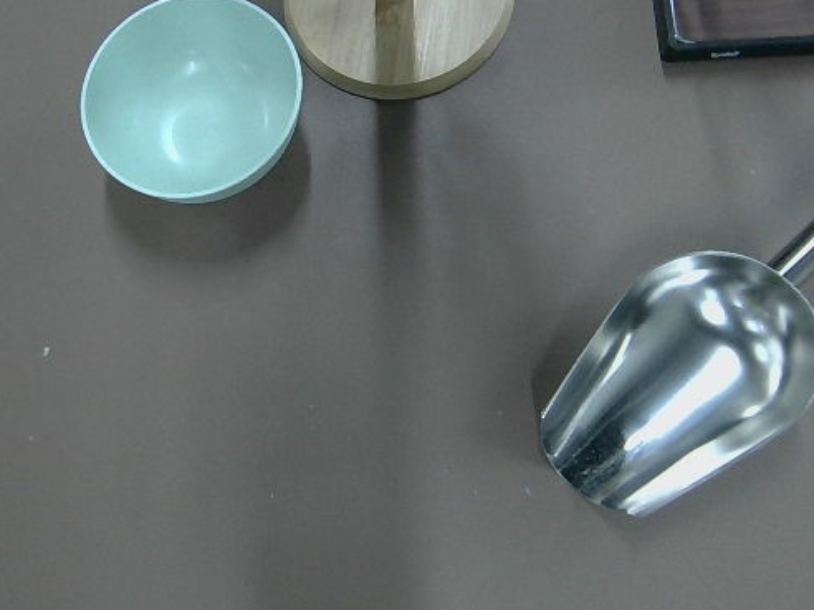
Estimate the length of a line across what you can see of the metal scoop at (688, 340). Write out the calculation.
Real span ≈ 9.8 cm
Edge pixels: (646, 273), (755, 448)
Span in the image = sqrt((755 - 646)^2 + (448 - 273)^2) = 206 px
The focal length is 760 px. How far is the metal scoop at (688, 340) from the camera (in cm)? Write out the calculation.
Depth = focal length * real span / span in the image = 760 * 9.8 / 206 = 36.2 cm
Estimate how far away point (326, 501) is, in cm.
42.6
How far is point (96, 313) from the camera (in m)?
0.479
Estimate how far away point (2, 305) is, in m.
0.490
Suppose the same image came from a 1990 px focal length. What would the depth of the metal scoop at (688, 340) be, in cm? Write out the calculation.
Depth = focal length * real span / span in the image = 1990 * 9.8 / 206 = 94.7 cm
